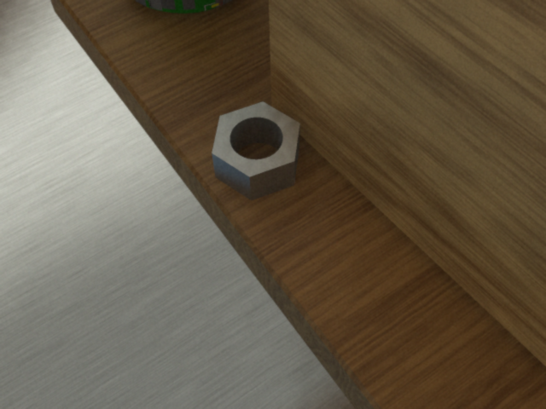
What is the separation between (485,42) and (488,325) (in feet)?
0.455

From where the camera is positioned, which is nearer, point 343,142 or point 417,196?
point 417,196

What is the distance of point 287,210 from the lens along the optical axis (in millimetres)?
340

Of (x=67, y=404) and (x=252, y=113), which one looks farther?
(x=67, y=404)

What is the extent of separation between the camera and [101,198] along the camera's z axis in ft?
3.854

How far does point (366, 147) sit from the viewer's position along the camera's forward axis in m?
0.312

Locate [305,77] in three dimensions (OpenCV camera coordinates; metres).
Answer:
(0.015, -0.056, 0.321)

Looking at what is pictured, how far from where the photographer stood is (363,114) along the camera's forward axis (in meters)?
0.299

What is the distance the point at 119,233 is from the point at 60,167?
0.171 meters

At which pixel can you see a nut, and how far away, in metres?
(251,132), 0.353 metres

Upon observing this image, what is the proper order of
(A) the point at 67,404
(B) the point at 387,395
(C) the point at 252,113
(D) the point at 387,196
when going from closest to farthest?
1. (B) the point at 387,395
2. (D) the point at 387,196
3. (C) the point at 252,113
4. (A) the point at 67,404

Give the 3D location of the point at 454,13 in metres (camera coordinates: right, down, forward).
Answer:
(0.055, -0.058, 0.220)

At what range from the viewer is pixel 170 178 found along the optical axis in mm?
1194

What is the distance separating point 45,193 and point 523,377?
101.0cm

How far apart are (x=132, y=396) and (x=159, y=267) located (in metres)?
0.201

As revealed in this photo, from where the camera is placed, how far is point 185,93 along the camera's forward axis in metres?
0.379

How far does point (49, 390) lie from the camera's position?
1.007 m

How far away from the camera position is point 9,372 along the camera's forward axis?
102.1 cm
